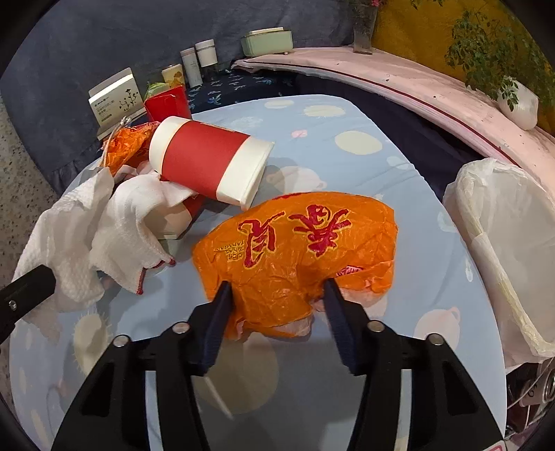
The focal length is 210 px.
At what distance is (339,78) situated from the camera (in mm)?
369

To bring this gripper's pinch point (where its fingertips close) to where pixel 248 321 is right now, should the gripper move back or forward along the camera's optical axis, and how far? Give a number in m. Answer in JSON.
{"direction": "back", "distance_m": 0.026}

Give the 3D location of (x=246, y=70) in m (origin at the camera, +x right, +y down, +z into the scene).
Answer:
(-0.136, -0.676, 0.697)

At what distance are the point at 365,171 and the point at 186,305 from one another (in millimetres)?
183

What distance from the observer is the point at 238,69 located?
71.0cm

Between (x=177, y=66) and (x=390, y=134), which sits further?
(x=177, y=66)

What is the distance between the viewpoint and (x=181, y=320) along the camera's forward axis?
121 millimetres

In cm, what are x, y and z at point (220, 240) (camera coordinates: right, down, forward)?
(-3.5, 0.4, 12.6)

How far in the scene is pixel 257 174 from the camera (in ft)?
0.426

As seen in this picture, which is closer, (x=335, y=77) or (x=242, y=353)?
(x=242, y=353)

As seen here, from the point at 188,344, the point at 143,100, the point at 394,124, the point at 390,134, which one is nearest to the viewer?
the point at 188,344

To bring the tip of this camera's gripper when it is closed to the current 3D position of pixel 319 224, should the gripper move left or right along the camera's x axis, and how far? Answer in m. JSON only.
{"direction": "right", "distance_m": 0.020}

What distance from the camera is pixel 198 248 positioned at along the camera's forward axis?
0.435 ft

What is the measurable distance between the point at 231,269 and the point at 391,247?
0.091 metres

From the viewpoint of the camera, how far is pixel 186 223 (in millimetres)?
151

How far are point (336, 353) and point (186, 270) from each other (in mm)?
113

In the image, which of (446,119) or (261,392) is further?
(446,119)

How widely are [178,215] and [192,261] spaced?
35 mm

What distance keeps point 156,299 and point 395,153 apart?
259 mm

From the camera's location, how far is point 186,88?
69.3 centimetres

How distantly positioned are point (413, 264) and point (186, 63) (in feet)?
3.227

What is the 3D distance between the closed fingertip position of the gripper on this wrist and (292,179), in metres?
0.101

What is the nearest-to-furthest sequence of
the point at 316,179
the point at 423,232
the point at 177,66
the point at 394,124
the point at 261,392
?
the point at 261,392 < the point at 423,232 < the point at 316,179 < the point at 394,124 < the point at 177,66

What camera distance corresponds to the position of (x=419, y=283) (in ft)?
0.373

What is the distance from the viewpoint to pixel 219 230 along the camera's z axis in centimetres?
13.2

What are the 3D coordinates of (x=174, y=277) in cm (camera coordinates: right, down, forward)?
(-7.5, 3.2, 14.0)

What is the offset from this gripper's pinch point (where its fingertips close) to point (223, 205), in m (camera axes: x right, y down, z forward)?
(-0.048, -0.060, 0.047)
